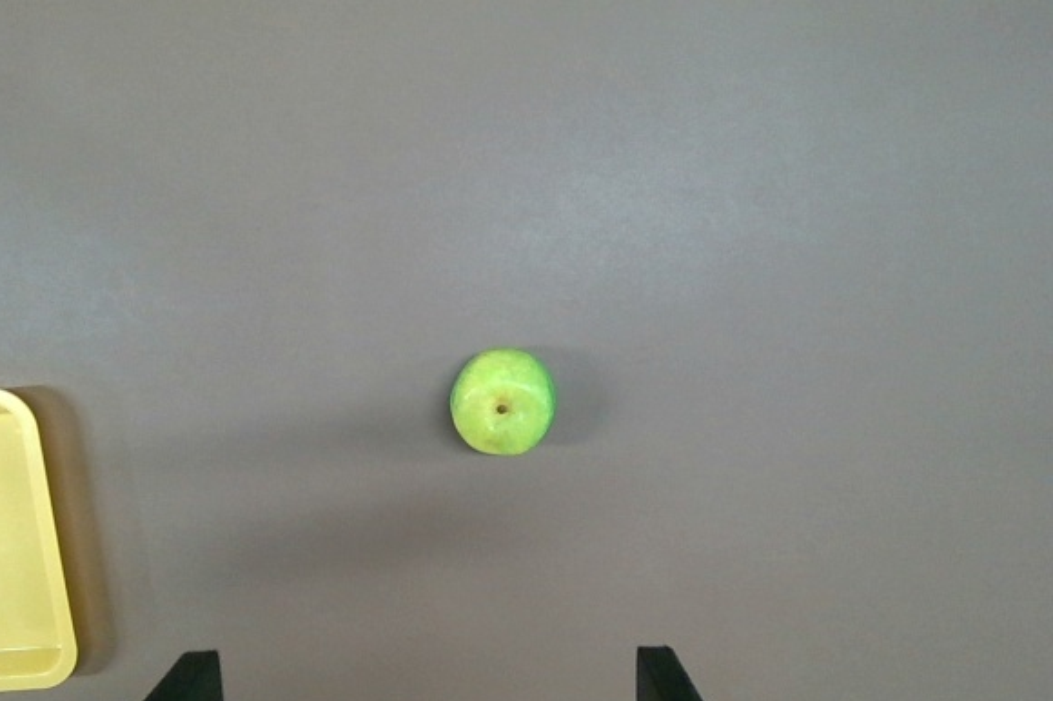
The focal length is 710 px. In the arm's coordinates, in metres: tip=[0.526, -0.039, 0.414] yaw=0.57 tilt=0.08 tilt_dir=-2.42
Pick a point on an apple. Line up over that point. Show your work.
Apple: at (503, 402)
Spot straight below the gripper: (497, 425)
Gap right in the picture ≈ 0.005 m
Gap up in the picture ≈ 0.017 m
Picture right, in the arm's axes = (cos(yaw), sin(yaw)) = (cos(0.57), sin(0.57)) = (0.842, 0.540)
Picture up, in the arm's axes = (-sin(yaw), cos(yaw)) = (-0.540, 0.842)
Move = gap right × picture right + gap up × picture up = 0.005 × (0.842, 0.540) + 0.017 × (-0.540, 0.842) = (-0.005, 0.017) m
Goal = tip + move = (0.526, -0.039) + (-0.005, 0.017) = (0.521, -0.022) m
Distance to move = √((-0.005)² + 0.017²) = 0.018 m
Already lined up (within 0.02 m)? 0.018 < 0.02, so yes
